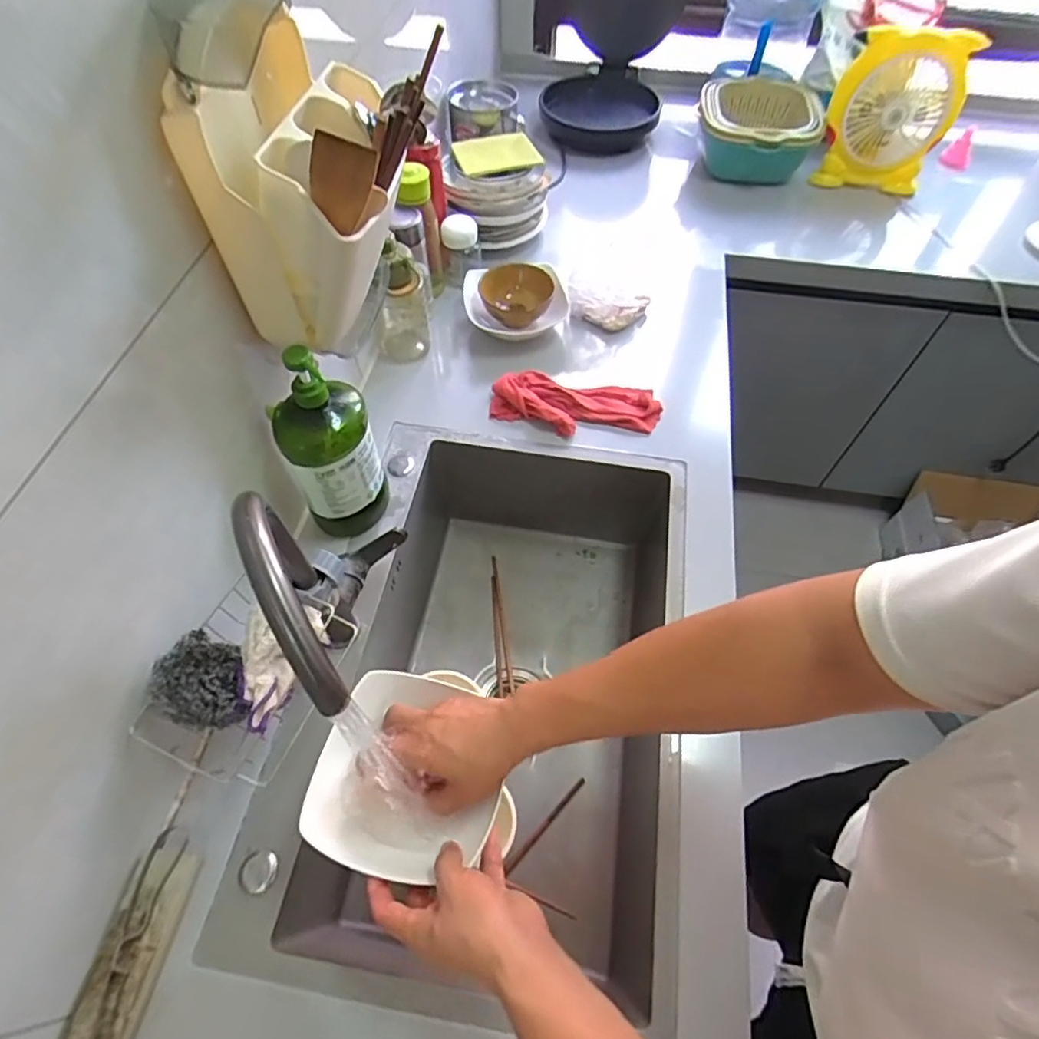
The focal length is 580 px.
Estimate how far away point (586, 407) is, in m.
0.883
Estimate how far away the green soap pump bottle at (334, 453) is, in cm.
69.2
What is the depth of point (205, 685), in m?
0.516
